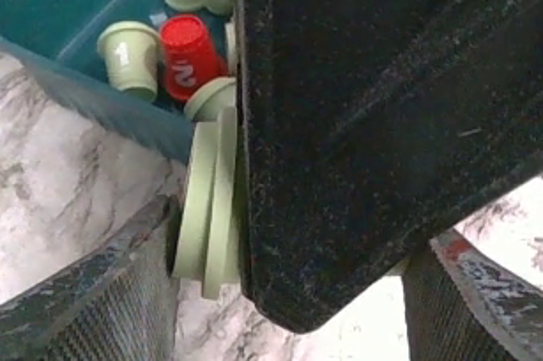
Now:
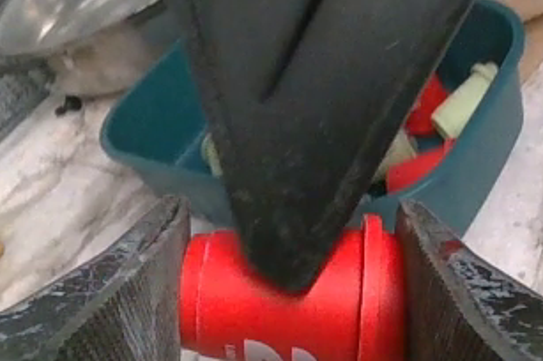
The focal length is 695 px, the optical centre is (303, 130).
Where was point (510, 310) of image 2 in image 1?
on the gripper
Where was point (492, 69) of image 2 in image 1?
hidden
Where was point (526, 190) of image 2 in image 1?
hidden
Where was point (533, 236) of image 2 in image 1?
hidden
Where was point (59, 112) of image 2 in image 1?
out of view
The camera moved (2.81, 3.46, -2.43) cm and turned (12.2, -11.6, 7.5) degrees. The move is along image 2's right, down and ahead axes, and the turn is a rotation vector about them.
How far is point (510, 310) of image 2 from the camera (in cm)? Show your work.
Match in image 1: it moves with the camera, so can't triangulate
Estimated depth ≈ 8.8 cm
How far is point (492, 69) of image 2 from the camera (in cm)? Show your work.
Match in image 1: hidden, so can't triangulate
Estimated depth ≈ 38.0 cm
